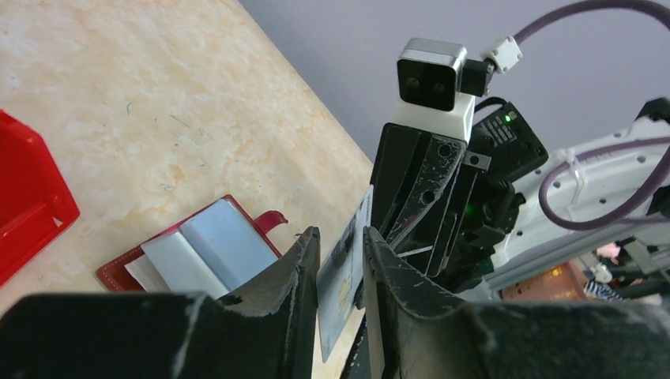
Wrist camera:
**Question:** Work out how far the tabletop at (x=158, y=95) is from the camera's viewpoint.
A. 216 millimetres
B. 397 millimetres
**Answer:** B

**Question:** The spot at (x=208, y=86) nearer to the lens than the spot at (x=139, y=283)?
A. No
B. Yes
**Answer:** A

**Question:** Next: the green light at (x=506, y=118) or the spot at (x=611, y=226), which is closer to the camera?
A. the green light at (x=506, y=118)
B. the spot at (x=611, y=226)
**Answer:** A

